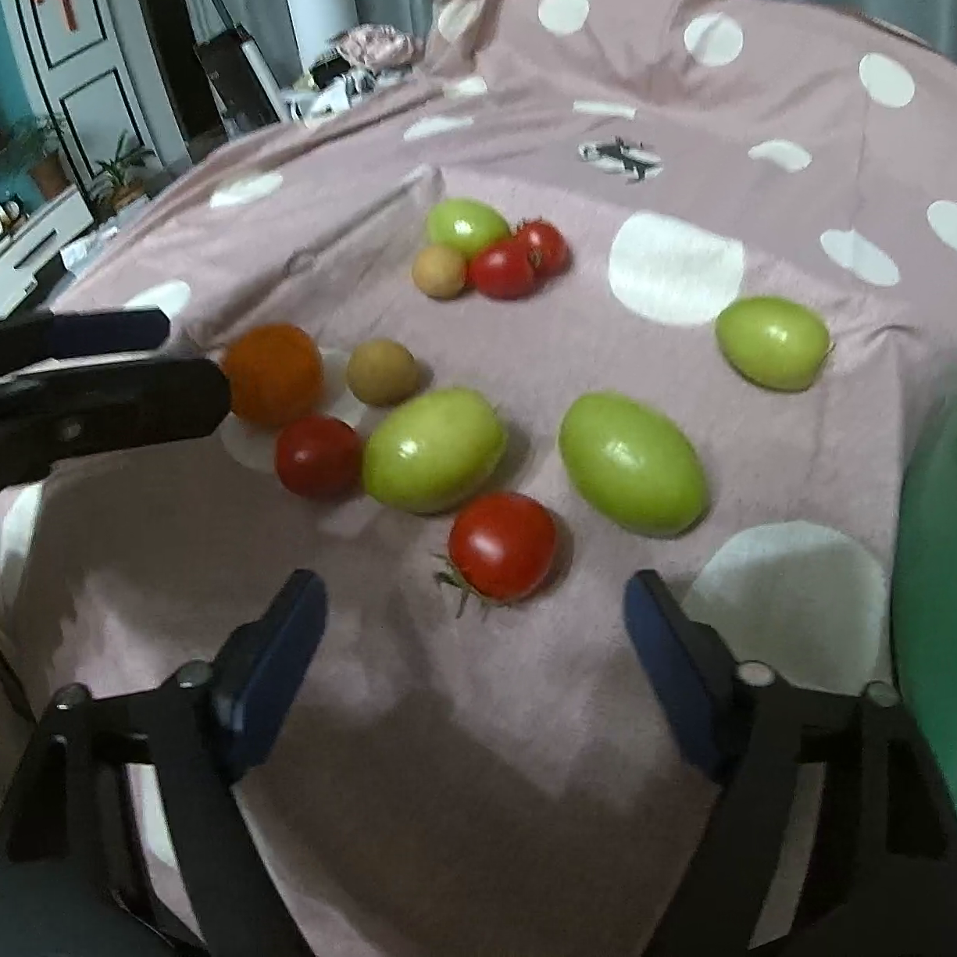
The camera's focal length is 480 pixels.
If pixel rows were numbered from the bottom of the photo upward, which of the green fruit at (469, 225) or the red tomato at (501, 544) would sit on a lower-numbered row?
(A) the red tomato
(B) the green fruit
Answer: A
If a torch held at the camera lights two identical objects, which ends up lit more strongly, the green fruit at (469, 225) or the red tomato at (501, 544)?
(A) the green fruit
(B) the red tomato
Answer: B
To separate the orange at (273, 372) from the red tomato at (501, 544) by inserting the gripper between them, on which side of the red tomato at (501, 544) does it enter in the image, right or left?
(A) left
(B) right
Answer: A
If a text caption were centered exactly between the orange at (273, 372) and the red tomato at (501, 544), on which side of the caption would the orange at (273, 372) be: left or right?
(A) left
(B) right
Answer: A
